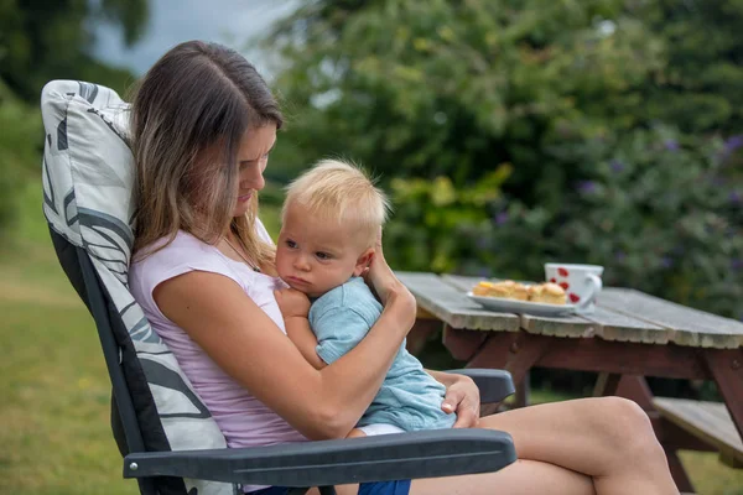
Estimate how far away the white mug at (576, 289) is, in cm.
284.4
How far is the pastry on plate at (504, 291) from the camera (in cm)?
272.4
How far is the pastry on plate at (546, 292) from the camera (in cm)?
266.2
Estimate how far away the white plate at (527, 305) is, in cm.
263.3
